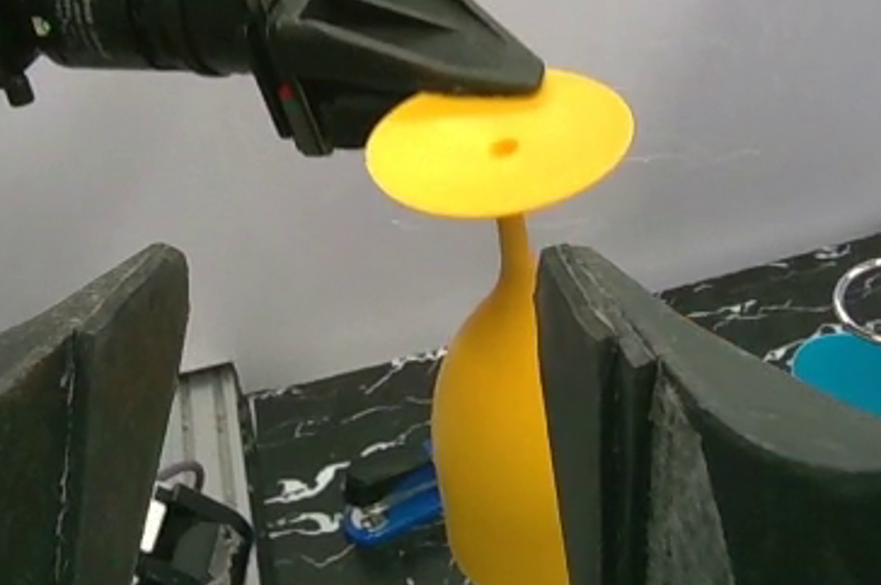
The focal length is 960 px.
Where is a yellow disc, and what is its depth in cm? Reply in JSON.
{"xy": [456, 155], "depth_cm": 26.6}
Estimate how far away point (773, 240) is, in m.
0.948
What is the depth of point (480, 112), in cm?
28.3
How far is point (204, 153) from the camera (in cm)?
77.8
